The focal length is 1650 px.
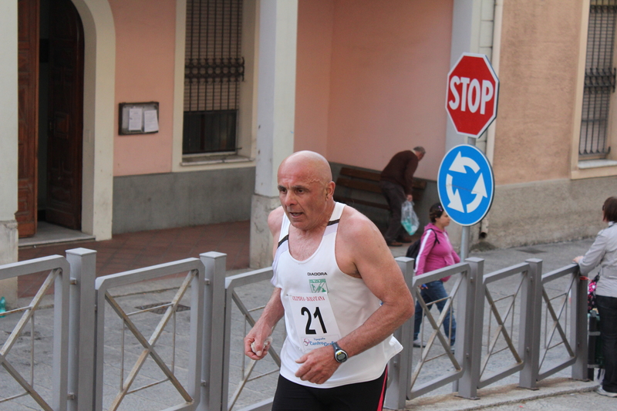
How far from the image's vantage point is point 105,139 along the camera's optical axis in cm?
2022

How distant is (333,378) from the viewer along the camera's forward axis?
6.45 meters

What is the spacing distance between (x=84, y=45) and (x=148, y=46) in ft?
4.27

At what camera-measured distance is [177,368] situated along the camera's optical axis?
27.3 feet

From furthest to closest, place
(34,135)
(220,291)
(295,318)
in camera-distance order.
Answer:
(34,135) > (220,291) > (295,318)

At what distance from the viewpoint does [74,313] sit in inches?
278

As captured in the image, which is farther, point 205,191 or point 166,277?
point 205,191

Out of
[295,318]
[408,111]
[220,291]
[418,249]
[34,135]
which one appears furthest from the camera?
[408,111]

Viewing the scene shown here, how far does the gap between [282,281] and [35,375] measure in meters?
1.45

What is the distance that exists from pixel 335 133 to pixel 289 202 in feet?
65.6

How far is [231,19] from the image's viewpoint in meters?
23.2

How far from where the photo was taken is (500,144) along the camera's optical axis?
22.5 meters

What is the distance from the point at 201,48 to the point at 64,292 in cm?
1592

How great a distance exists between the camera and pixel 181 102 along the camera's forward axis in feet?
71.9

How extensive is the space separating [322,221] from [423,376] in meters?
6.27

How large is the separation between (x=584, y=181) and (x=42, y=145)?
8.34m

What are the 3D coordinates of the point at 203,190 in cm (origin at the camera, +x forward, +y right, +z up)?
(2278, -144, 21)

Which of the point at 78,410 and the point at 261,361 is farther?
the point at 261,361

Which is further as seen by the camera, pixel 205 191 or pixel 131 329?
pixel 205 191

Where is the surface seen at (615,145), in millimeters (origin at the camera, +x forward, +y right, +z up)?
(26014, 4840, 947)

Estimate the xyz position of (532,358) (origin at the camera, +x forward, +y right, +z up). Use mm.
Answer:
(12210, 1656, -1134)

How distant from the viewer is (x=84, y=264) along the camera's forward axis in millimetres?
7022

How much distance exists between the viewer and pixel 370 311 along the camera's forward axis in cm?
645
